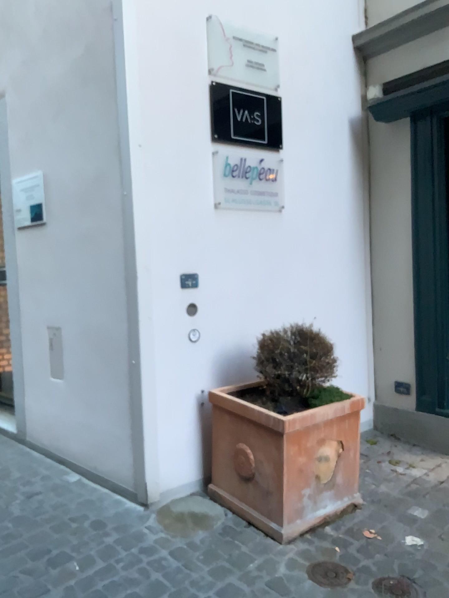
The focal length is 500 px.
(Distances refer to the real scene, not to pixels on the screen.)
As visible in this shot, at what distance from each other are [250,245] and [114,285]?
0.81 meters

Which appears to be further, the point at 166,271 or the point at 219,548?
the point at 166,271

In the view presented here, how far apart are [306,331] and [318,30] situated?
79.2 inches

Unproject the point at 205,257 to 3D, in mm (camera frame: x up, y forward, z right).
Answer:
(190, 2693, -94)

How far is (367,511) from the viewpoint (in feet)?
7.99

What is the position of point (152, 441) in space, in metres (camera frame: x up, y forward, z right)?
(-0.74, 2.51, -0.35)

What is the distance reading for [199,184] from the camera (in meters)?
2.67

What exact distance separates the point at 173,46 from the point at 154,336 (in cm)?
146

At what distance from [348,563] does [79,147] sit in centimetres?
237

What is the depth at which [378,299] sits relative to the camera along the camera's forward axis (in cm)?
350

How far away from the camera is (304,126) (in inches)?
123

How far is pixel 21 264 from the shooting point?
3295 mm

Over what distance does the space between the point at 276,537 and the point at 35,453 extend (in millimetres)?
1768

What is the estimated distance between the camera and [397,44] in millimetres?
3225

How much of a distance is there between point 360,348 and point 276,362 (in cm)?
138

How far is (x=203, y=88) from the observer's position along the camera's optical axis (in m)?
2.67

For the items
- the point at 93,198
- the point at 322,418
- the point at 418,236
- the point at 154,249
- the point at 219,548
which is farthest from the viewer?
the point at 418,236

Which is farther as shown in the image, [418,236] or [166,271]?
[418,236]

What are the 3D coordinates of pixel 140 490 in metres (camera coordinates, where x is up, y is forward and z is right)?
(-0.99, 2.53, -0.42)

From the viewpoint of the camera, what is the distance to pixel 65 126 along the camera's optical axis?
2787 millimetres

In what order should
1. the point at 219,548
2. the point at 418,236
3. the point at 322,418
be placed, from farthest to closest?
the point at 418,236
the point at 322,418
the point at 219,548

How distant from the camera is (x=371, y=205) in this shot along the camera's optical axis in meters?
3.49

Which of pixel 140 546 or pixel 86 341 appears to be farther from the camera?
pixel 86 341
